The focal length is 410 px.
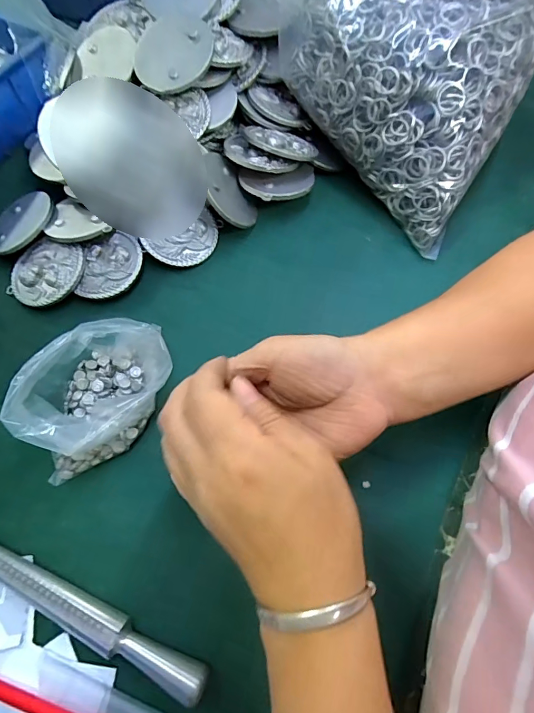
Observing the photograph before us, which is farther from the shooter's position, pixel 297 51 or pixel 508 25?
pixel 297 51

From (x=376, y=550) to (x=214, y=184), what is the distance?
0.328 meters

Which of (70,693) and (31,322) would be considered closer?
(70,693)

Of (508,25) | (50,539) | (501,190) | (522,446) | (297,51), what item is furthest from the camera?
(501,190)

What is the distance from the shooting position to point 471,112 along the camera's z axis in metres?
0.338

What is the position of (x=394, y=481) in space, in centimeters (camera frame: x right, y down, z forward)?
(9.6, 9.4, 31.3)

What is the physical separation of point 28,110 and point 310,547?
524 mm

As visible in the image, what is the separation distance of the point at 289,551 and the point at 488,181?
427 mm

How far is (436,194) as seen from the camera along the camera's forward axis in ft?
1.196

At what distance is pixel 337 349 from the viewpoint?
234 mm

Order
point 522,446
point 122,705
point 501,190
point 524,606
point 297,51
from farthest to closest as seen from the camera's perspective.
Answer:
point 501,190 → point 297,51 → point 122,705 → point 522,446 → point 524,606

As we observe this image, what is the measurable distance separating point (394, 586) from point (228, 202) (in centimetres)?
34.0

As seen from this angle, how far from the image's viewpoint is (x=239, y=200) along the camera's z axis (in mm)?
402

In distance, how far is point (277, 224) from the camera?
1.349 feet

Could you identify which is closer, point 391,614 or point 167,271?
point 391,614

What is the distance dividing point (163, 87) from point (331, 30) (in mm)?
153

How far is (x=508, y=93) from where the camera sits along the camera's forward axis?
1.149 feet

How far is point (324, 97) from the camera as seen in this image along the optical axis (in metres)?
0.374

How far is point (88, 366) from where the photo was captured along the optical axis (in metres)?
0.334

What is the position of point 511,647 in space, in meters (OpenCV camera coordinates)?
(0.101, 0.120, 0.174)

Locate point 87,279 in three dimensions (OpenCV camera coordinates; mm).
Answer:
(-163, -70, 374)

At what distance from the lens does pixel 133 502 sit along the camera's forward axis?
31.0 cm

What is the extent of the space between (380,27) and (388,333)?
26.7cm
